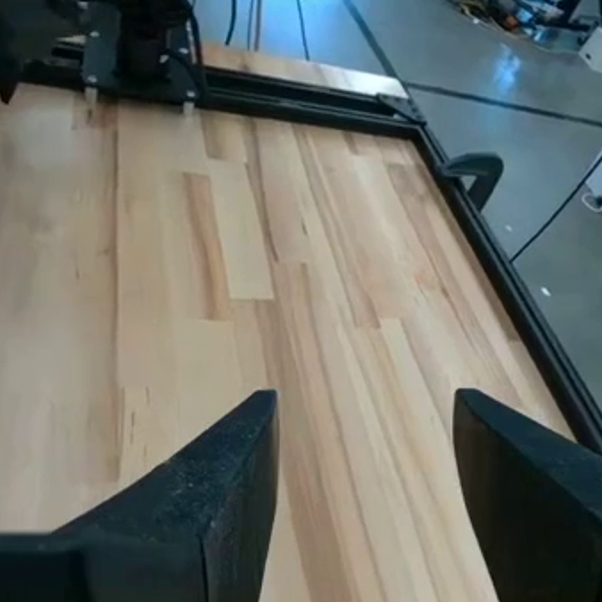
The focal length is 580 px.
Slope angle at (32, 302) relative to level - 0°
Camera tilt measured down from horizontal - 44°
